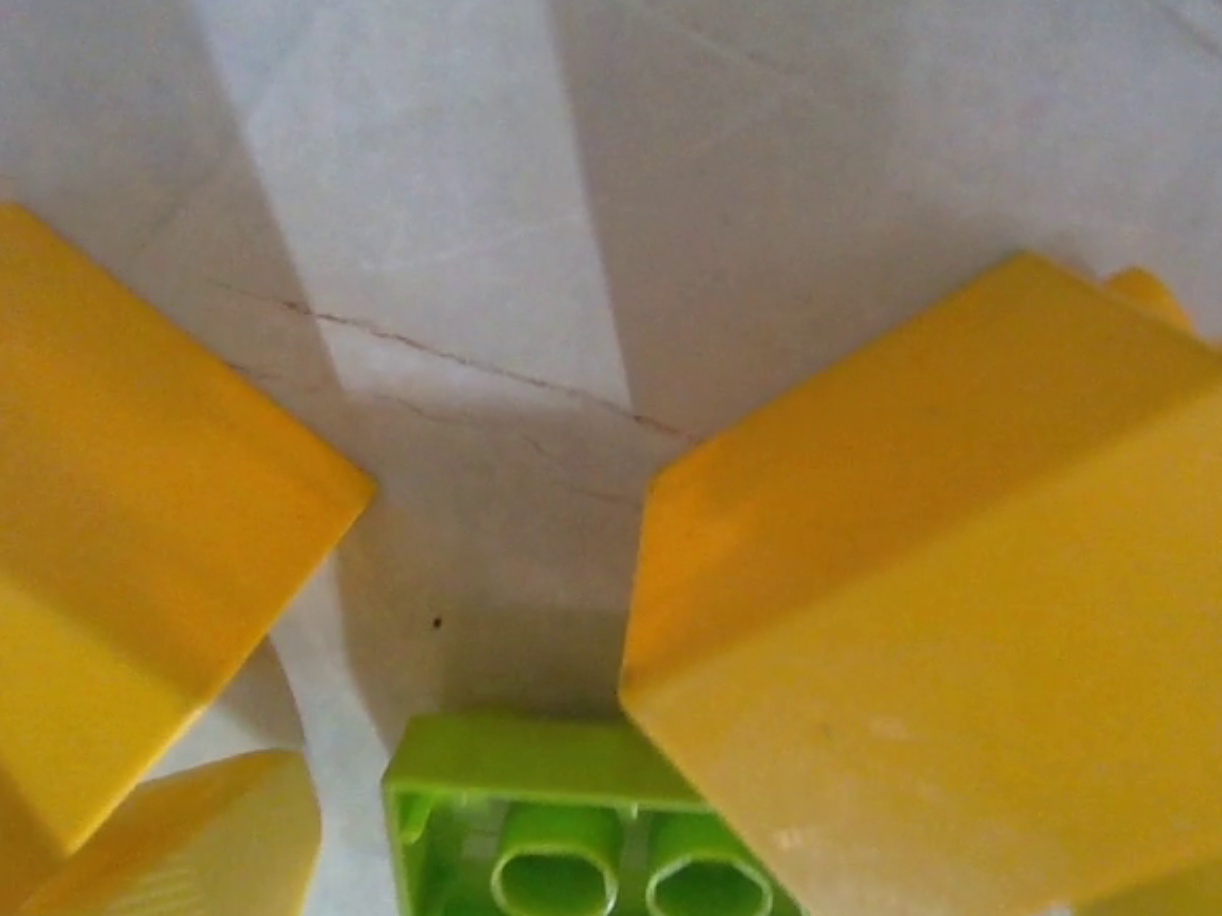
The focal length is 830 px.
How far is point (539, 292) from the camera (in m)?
0.07
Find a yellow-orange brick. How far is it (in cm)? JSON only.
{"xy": [971, 602], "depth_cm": 4.7}
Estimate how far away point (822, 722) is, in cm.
5.0
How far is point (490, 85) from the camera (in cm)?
6.4
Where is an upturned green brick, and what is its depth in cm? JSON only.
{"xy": [602, 866], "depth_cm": 8.3}
